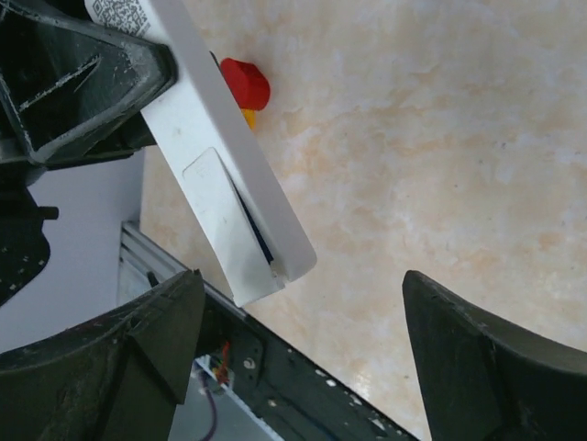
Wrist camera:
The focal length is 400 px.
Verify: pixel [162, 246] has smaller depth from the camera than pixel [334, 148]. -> Nope.
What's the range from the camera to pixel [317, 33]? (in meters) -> 0.388 meters.
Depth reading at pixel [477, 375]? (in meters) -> 0.082 meters.
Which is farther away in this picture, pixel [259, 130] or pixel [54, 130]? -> Pixel [259, 130].
